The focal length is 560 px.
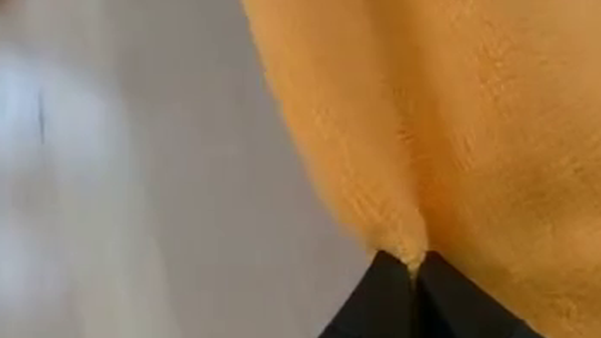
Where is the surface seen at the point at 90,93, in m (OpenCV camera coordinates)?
(-0.088, -0.032, 0.249)

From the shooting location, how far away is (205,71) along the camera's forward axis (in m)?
0.211

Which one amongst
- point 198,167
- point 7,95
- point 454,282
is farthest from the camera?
point 7,95

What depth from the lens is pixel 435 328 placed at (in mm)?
79

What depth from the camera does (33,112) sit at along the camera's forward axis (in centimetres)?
27.0

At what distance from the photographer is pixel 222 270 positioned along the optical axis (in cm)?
18.7

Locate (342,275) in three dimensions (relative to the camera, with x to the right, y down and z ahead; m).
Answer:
(0.012, 0.031, 0.160)

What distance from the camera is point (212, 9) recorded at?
217 millimetres

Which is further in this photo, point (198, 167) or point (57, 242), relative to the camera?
point (57, 242)

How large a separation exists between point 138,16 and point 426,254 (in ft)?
0.605

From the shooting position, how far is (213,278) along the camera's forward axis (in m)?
0.188

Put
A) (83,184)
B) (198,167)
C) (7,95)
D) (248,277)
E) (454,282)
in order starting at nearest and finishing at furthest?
(454,282), (248,277), (198,167), (83,184), (7,95)

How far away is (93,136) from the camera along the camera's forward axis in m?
0.241

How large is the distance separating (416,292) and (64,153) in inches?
8.01

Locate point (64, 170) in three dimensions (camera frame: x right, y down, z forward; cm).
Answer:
(-9.8, 0.1, 24.8)

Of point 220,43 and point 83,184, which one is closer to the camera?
point 220,43

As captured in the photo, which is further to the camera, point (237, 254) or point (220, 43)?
point (220, 43)

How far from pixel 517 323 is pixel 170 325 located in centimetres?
14.6

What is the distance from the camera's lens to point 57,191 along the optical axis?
247 mm

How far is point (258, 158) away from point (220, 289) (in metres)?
0.044

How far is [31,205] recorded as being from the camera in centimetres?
25.5

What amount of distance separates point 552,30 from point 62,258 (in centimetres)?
20.1
